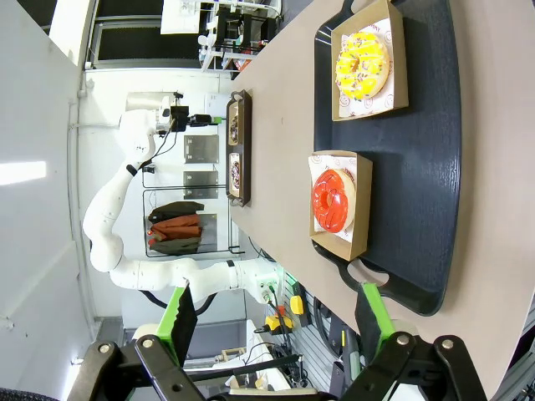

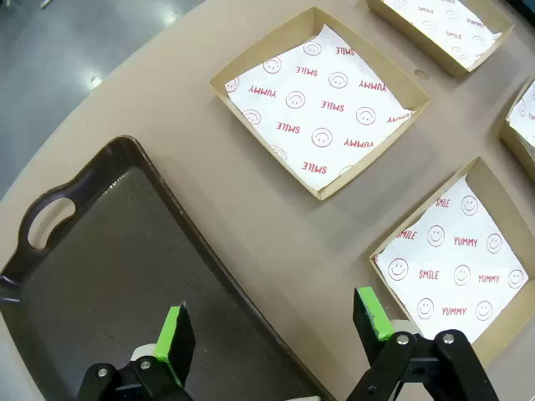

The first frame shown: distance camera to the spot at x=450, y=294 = 27.2 cm.
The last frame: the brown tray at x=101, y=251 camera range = 26.4 cm.
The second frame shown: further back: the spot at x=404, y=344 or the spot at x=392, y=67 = The spot at x=392, y=67.
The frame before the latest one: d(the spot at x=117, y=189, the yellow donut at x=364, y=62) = 85.8 cm.
